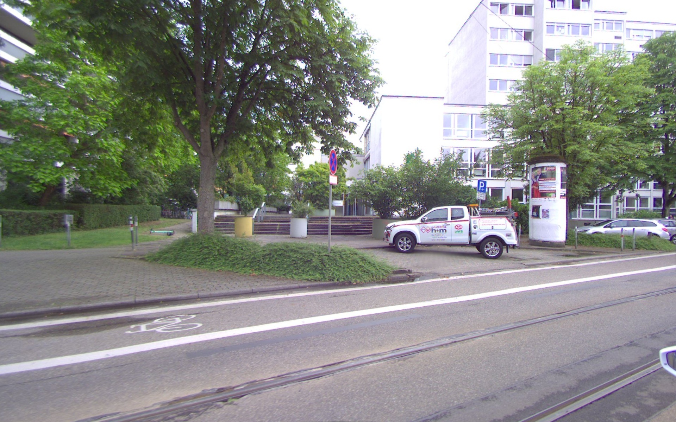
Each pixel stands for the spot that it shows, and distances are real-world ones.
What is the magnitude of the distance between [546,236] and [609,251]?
244 centimetres

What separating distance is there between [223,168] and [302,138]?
22449 millimetres

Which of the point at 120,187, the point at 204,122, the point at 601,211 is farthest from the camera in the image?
the point at 601,211

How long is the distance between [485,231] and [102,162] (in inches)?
809

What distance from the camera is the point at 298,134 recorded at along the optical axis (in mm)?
13287

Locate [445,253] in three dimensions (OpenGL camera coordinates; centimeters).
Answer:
(393, -141, -1295)

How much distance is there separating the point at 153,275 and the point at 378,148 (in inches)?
1055

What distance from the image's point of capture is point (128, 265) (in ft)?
27.4

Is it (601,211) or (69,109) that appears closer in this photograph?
(69,109)

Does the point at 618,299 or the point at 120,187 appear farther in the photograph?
the point at 120,187

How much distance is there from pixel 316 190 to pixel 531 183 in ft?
45.7

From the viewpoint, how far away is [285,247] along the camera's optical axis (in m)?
8.75

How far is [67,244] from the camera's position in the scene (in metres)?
11.4

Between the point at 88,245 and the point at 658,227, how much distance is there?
90.1ft

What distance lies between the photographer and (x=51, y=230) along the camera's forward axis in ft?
52.0

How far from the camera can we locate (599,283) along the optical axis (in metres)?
7.89

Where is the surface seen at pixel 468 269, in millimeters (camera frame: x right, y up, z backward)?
(3576, -1497, -9715)

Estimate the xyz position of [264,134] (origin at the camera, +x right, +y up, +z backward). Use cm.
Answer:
(-284, 287, -1302)

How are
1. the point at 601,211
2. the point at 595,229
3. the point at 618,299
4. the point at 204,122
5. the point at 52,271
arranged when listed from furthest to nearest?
the point at 601,211 > the point at 595,229 > the point at 204,122 > the point at 52,271 > the point at 618,299

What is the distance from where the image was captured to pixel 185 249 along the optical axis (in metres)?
9.23

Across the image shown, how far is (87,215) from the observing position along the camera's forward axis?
17888mm

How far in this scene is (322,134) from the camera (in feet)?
37.0

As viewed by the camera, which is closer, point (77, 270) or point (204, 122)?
point (77, 270)
